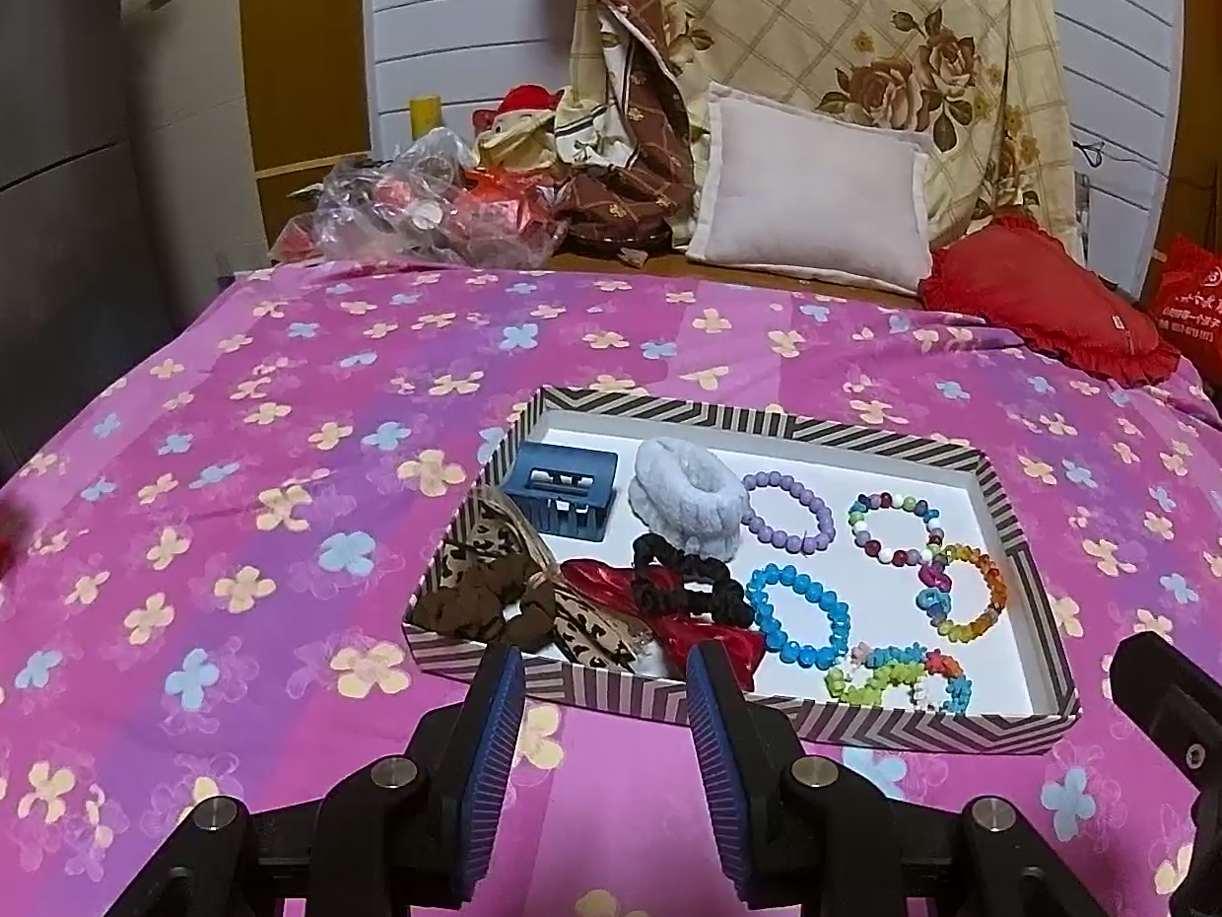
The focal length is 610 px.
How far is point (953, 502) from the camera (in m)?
0.385
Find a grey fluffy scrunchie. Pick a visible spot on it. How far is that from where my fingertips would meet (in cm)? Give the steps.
Where the fingertips would meet: pixel (606, 660), depth ~ 13.1 cm
Grey fluffy scrunchie: pixel (686, 495), depth ~ 31.7 cm
Ahead = object depth - fingertip depth = 31.7 - 13.1 = 18.6 cm
Right of the fingertips ~ 4.1 cm
Down from the fingertips ~ -3.8 cm
Total distance = sqrt(ahead**2 + right**2 + down**2) = sqrt(18.6**2 + 4.1**2 + (-3.8)**2) = 19.4 cm
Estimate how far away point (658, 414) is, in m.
0.423
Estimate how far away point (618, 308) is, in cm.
64.2
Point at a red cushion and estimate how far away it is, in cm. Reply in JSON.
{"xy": [1003, 273], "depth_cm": 70.7}
